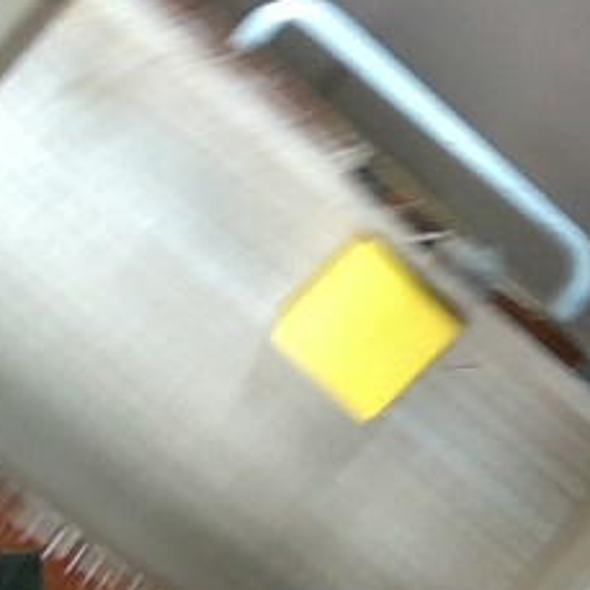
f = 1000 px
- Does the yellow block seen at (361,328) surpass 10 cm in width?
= No.
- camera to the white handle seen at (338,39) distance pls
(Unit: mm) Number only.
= 418
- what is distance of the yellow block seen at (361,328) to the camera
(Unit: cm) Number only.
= 37.0
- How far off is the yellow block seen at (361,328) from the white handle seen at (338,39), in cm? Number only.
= 12.5
